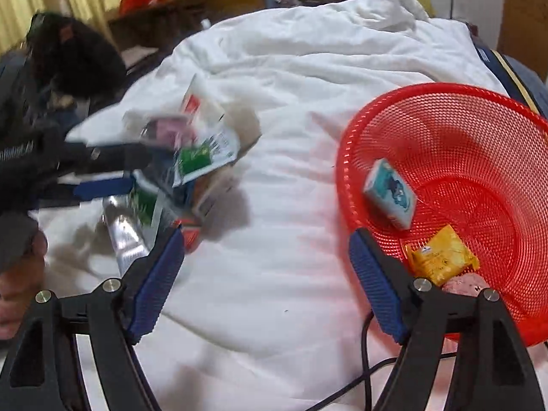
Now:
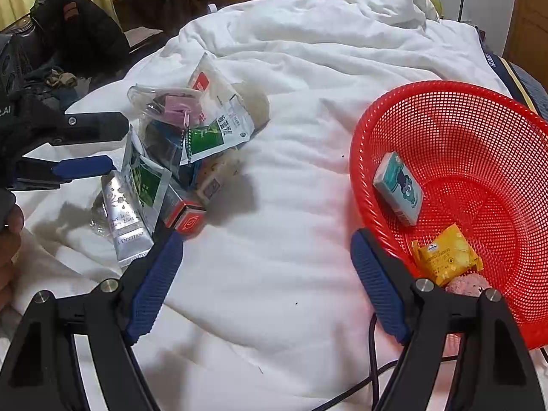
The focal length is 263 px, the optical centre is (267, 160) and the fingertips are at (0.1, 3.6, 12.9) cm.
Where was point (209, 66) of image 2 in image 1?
[199, 88]
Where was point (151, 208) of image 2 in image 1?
[150, 227]
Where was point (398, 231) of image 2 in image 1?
[392, 236]
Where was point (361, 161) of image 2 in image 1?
[346, 170]
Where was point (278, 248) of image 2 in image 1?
[270, 259]
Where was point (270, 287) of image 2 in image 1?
[262, 295]
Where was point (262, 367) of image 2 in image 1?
[255, 371]
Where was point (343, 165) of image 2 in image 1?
[331, 175]
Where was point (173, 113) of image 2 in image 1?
[164, 137]
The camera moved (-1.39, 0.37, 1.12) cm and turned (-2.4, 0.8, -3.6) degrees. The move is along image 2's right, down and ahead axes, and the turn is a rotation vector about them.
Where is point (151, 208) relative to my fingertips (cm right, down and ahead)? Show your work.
Match in image 1: (150, 227)
Lens distortion: too large to triangulate
Depth by eye ≈ 20.0 cm
Right of the camera ≈ -9.5 cm
Down from the camera ≈ 4.0 cm
Offset = (right, down, depth) - fingertips = (-9.5, 4.0, 20.0) - (0.1, 3.6, 12.9) = (-9.6, 0.4, 7.1) cm
Between the fingers? no
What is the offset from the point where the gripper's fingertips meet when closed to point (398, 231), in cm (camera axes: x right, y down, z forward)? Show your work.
Match in image 1: (392, 236)
Lens distortion: too large to triangulate
Depth by eye ≈ 26.0 cm
Right of the camera ≈ 14.7 cm
Down from the camera ≈ 8.0 cm
Offset = (right, down, depth) - fingertips = (14.7, 8.0, 26.0) - (0.1, 3.6, 12.9) = (14.6, 4.4, 13.1) cm
Between the fingers? no
